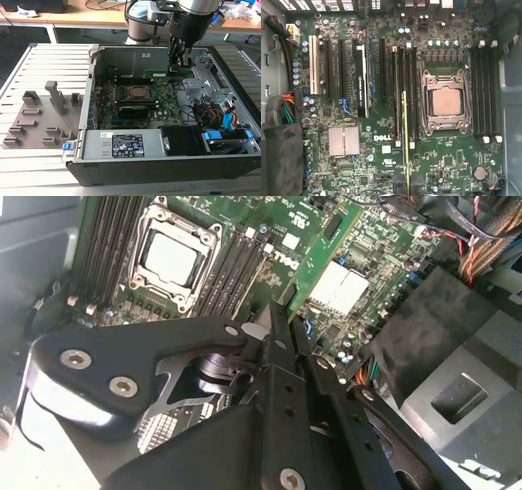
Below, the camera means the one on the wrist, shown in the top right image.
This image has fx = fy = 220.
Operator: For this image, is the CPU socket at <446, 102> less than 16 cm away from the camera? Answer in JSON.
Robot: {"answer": false}
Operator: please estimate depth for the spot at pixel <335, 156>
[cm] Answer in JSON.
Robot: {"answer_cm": 31.9}
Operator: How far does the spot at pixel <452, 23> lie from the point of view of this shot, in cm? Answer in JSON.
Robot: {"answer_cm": 34.3}
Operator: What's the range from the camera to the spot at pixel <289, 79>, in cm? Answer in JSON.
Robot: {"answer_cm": 32.1}
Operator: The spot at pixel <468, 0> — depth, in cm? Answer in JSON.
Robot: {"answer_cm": 33.7}
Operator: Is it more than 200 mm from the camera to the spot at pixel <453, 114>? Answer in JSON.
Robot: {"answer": true}
